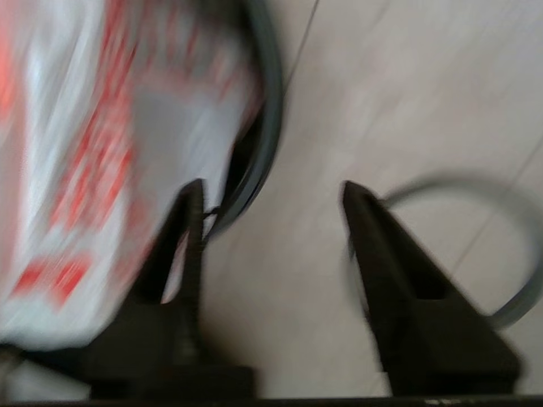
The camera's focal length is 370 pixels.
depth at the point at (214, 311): 619 mm
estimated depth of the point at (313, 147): 484 mm
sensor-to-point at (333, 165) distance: 490 mm
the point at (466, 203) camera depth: 484 mm
